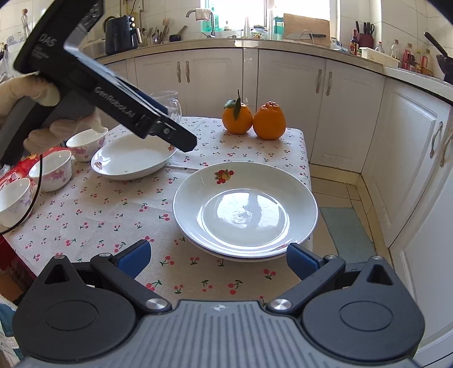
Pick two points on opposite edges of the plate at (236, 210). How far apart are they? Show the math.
Physical size ≈ 17.5 cm
Edge pixels: (173, 211), (318, 211)
Size in the image = 318 - 173 = 145 px
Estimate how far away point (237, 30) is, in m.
1.275
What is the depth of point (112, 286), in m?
0.067
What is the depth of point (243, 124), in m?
0.489
